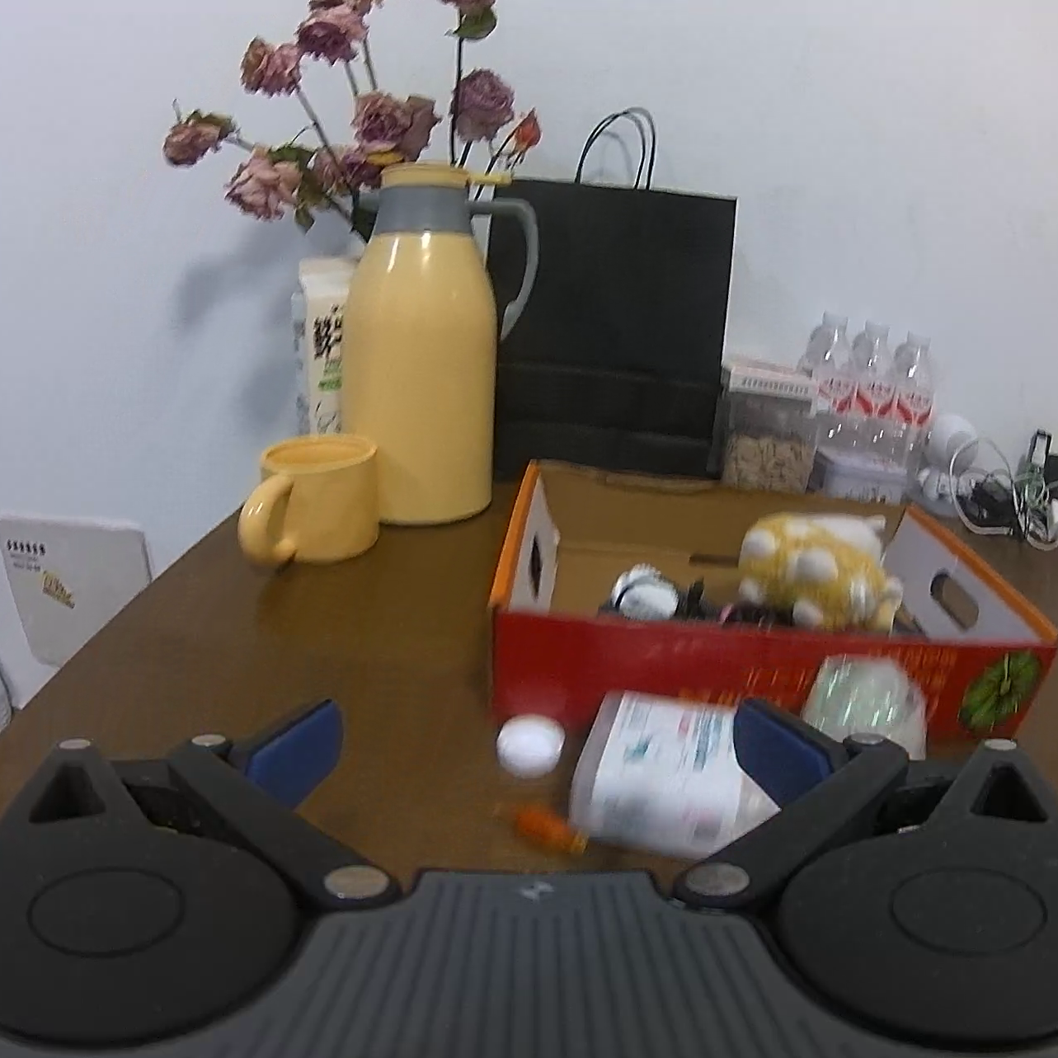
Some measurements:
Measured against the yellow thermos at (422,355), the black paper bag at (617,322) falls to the right in the image.
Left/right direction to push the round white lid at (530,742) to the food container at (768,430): right.
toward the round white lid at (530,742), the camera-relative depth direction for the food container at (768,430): closer
